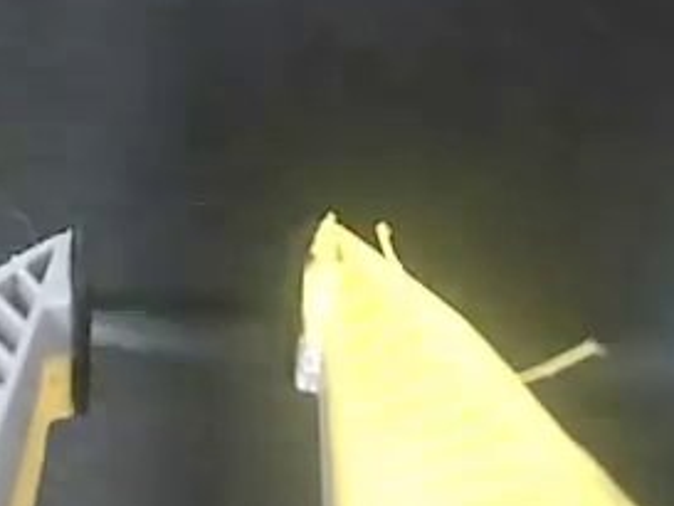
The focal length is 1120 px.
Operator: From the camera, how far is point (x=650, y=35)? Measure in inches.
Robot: ~5.6 inches
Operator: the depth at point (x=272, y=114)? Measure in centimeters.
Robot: ~14.1 centimeters
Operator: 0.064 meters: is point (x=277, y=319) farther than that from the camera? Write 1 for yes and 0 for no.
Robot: 1
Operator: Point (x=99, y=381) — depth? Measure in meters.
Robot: ~0.147 meters
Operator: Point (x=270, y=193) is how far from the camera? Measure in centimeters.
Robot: ~14.4 centimeters
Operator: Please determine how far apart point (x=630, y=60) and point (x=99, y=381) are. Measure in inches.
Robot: ~3.1 inches
